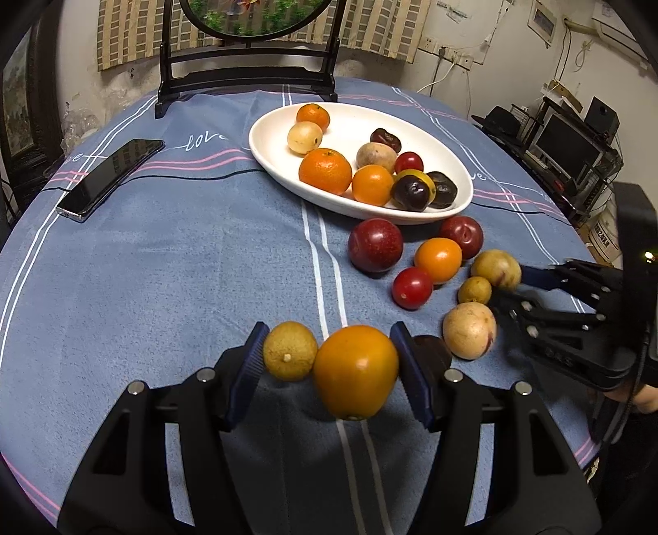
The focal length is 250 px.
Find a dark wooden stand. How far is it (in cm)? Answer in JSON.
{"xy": [246, 82], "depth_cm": 39.6}
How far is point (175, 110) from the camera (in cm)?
33.8
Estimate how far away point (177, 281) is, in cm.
14.7
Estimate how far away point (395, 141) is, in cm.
28.9
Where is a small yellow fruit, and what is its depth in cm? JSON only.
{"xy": [475, 290], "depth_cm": 16.0}
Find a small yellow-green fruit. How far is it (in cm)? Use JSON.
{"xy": [290, 350], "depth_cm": 10.2}
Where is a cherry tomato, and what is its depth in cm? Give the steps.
Location: (412, 288)
Endpoints: (399, 306), (425, 270)
Apparent size = √((425 − 399)² + (306 − 270)²) = 44 px
Physical size ≈ 2.9 cm
Depth = focal length × physical size / apparent size = 250 × 2.9 / 44 = 16.5 cm
